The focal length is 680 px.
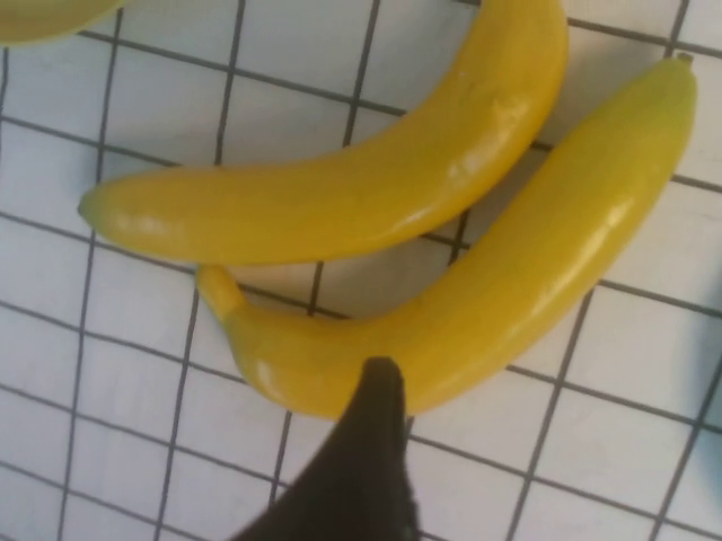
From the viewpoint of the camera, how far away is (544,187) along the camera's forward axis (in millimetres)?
220

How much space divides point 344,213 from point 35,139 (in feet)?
0.508

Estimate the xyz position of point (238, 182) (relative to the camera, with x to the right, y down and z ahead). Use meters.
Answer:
(-0.042, -0.037, 0.242)

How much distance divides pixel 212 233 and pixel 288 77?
0.071m

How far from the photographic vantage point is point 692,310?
9.65 inches

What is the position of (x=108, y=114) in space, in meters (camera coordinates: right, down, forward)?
(-0.104, -0.071, 0.286)

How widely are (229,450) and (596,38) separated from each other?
0.725 feet

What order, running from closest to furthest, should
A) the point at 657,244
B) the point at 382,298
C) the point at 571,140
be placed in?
the point at 571,140 → the point at 657,244 → the point at 382,298

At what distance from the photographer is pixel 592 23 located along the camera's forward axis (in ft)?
0.771

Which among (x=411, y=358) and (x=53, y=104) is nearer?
(x=411, y=358)

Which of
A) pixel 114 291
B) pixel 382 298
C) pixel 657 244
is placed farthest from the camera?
pixel 114 291

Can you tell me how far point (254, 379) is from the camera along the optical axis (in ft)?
0.844

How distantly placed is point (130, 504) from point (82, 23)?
0.699ft

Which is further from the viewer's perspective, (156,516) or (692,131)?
(156,516)

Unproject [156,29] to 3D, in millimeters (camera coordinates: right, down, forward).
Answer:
(-80, -102, 275)

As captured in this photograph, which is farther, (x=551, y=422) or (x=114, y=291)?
(x=114, y=291)

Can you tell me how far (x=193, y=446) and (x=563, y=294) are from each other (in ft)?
0.595

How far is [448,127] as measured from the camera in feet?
0.736

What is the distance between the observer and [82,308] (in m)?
0.310

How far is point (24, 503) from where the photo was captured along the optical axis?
343mm

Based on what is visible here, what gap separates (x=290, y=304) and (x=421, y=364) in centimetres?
7.6

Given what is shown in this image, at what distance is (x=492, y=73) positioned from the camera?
0.221m

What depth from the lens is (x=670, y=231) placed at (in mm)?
242
